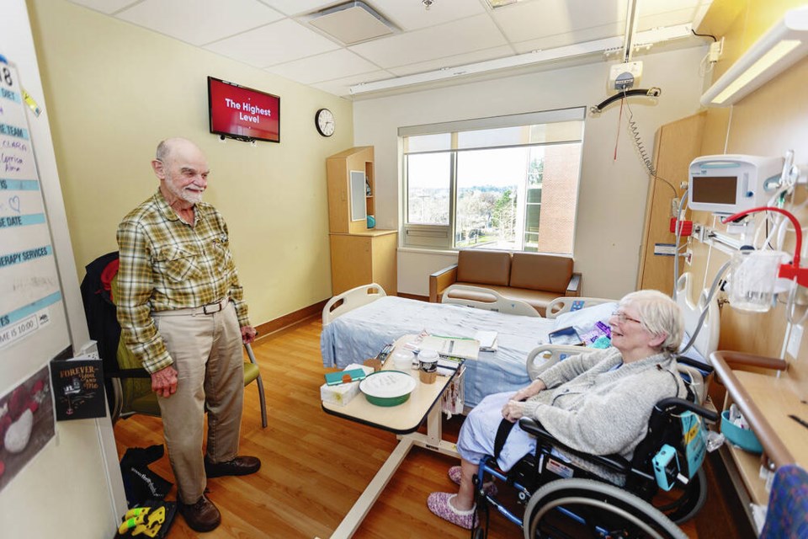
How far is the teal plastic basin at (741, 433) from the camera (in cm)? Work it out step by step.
Endpoints: (720, 416), (762, 453)
Actual size ≈ 15.3 cm
Size in pixels = √((762 - 720)² + (453 - 416)²) = 56 px
Focal length ≈ 350 px
Distance = focal length · actual size / size in pixels = 350 · 15.3 / 56 = 95.6 cm
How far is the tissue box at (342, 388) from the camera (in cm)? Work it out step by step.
Endpoints: (320, 391), (374, 371)
Actual size ≈ 21.8 cm
Size in pixels = √((374 - 320)² + (391 - 371)²) = 58 px
Distance = focal length · actual size / size in pixels = 350 · 21.8 / 58 = 131.6 cm
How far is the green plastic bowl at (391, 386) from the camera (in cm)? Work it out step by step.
Endpoints: (359, 388), (415, 388)
Actual size ≈ 21.9 cm
Size in pixels = 415 - 359 = 56 px
Distance = focal length · actual size / size in pixels = 350 · 21.9 / 56 = 136.9 cm
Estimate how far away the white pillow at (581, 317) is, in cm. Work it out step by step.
Endpoints: (553, 327), (614, 310)
Actual size ≈ 37.9 cm
Size in pixels = √((614 - 553)² + (327 - 310)²) = 63 px
Distance = focal length · actual size / size in pixels = 350 · 37.9 / 63 = 210.6 cm
